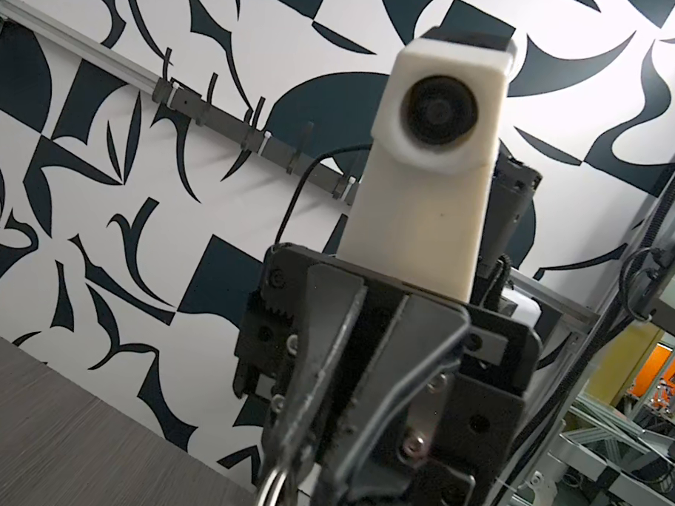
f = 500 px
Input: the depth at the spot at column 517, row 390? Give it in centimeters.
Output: approximately 17.7 centimeters
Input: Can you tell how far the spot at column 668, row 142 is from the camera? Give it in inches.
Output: approximately 30.3 inches
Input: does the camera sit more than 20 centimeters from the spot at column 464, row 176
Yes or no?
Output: no
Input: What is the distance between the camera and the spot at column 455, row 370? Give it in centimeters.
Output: approximately 17.4 centimeters
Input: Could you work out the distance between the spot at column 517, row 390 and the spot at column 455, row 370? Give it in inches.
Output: approximately 0.8 inches
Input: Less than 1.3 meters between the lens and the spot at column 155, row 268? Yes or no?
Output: yes
